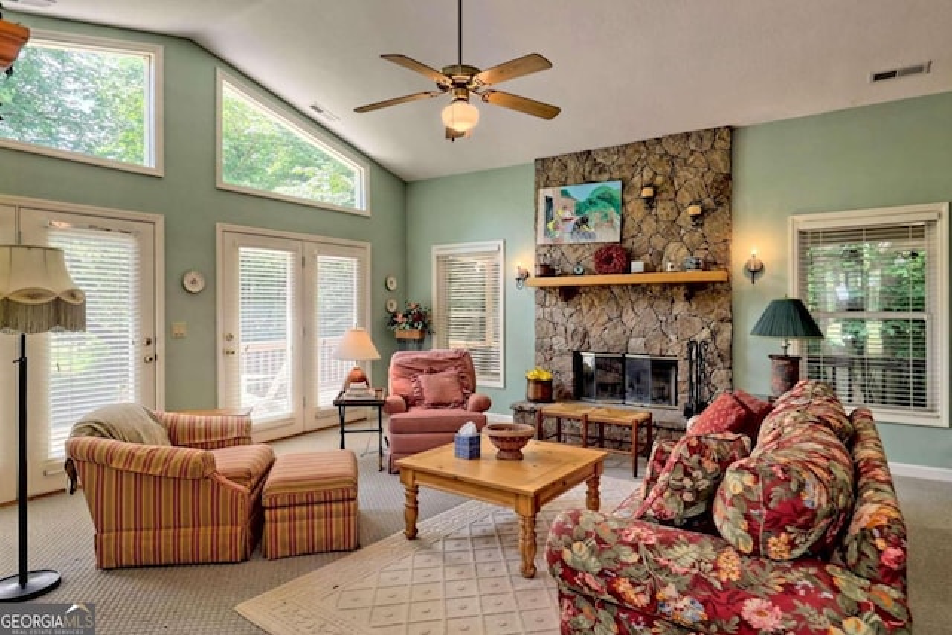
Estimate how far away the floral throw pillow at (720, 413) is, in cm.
272.1
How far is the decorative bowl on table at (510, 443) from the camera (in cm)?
339.6
